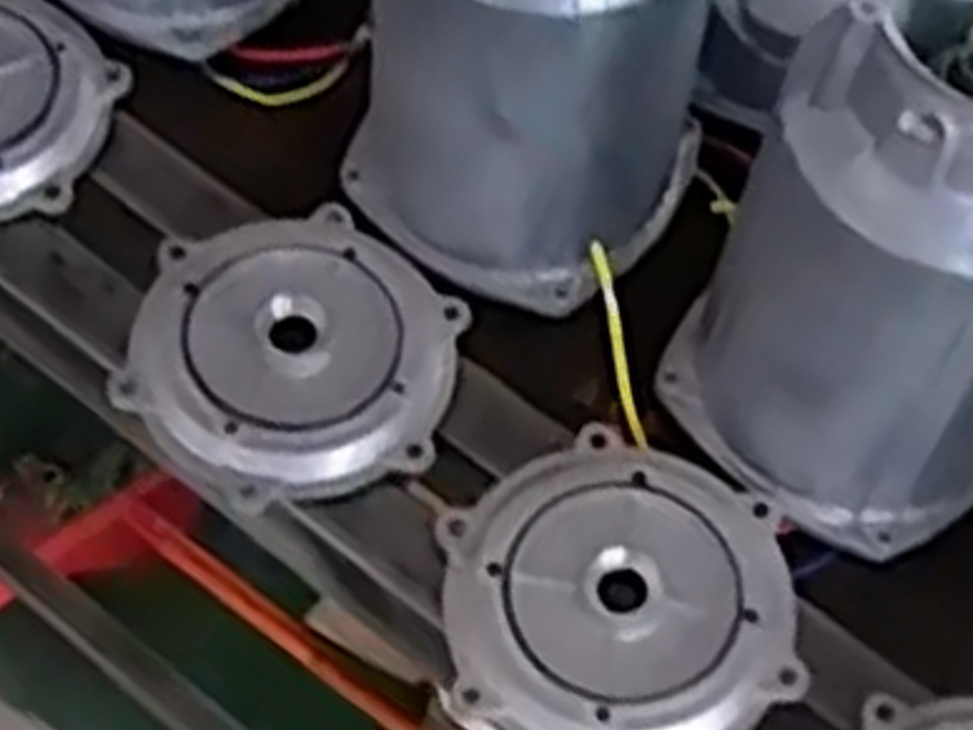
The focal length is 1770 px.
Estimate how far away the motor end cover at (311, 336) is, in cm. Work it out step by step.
Edges: (112, 375), (457, 375)
Actual size ≈ 13.5 cm
Size in pixels = 457 − 112 = 345 px
Depth = focal length × actual size / size in pixels = 1770 × 13.5 / 345 = 69.3 cm
